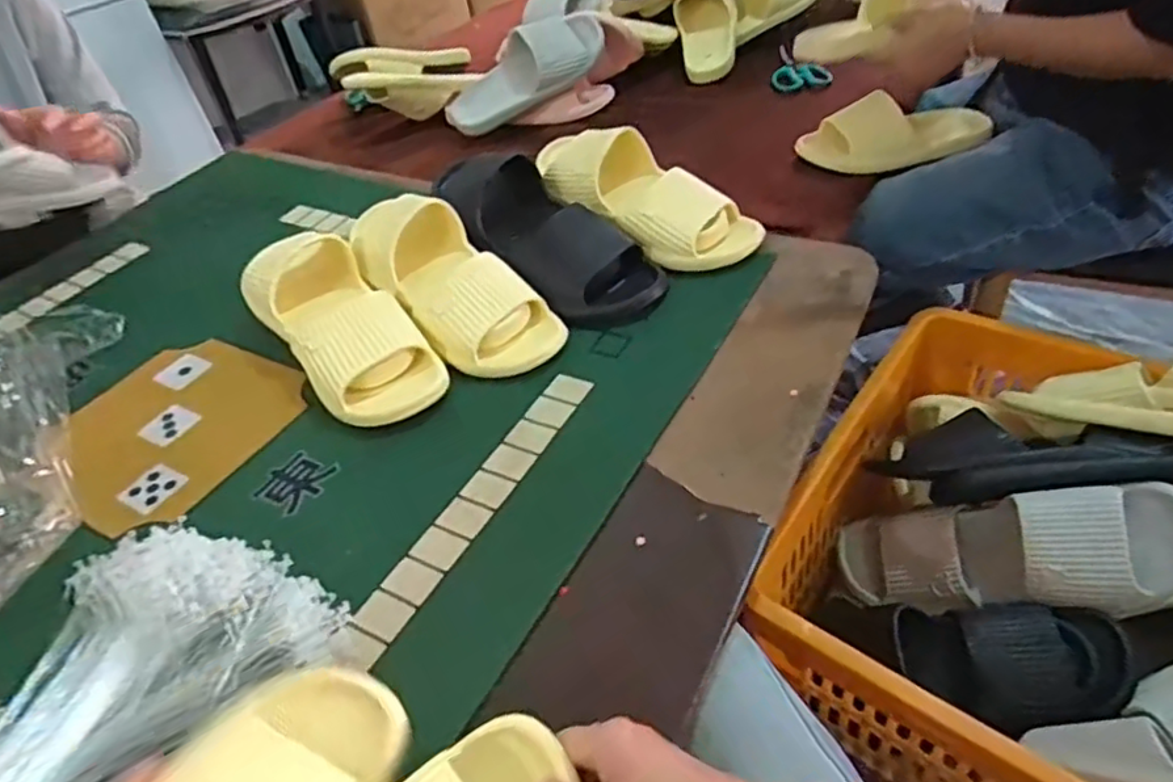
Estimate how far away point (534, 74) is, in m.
1.03
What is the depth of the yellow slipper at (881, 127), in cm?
86.0
